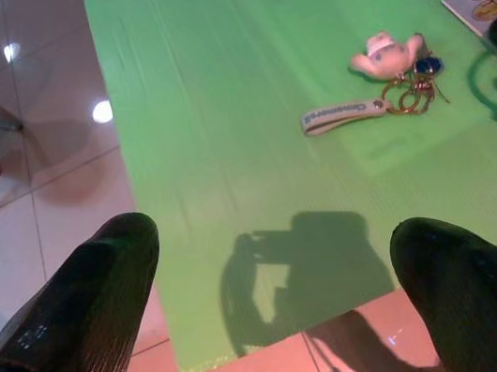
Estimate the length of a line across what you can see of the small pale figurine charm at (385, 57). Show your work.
True size ≈ 3.6 cm
Opposite edges: (384, 80), (388, 34)
Size in the image = √((388 - 384)² + (80 - 34)²) = 46 px
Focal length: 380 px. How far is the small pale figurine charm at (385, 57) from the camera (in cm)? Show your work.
Depth = focal length · true size / size in the image = 380 · 3.6 / 46 = 29.7 cm
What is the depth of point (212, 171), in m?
0.310
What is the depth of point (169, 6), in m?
0.408
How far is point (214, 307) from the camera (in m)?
0.266
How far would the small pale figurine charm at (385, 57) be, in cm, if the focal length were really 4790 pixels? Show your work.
Depth = focal length · true size / size in the image = 4790 · 3.6 / 46 = 374.9 cm
